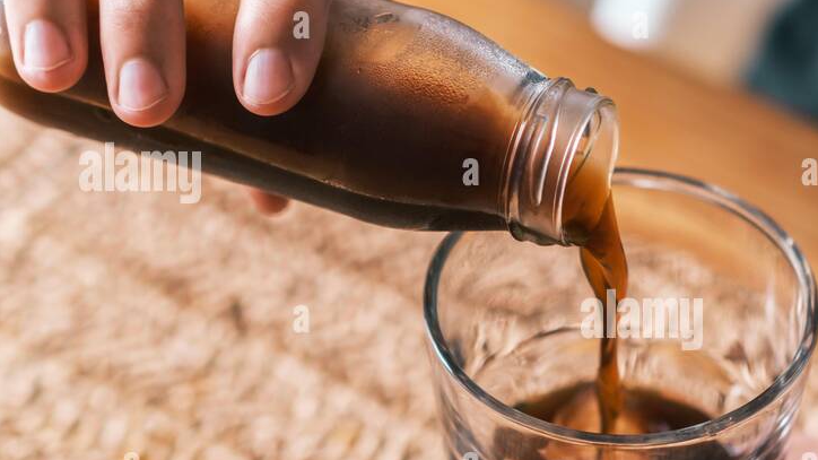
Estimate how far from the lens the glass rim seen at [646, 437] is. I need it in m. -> I'd say 0.443 m.
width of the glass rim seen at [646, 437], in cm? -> It measures about 8.8 cm.
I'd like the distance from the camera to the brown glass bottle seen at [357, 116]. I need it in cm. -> The depth is 42.5 cm.
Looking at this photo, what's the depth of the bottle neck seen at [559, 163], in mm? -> Looks like 424 mm.
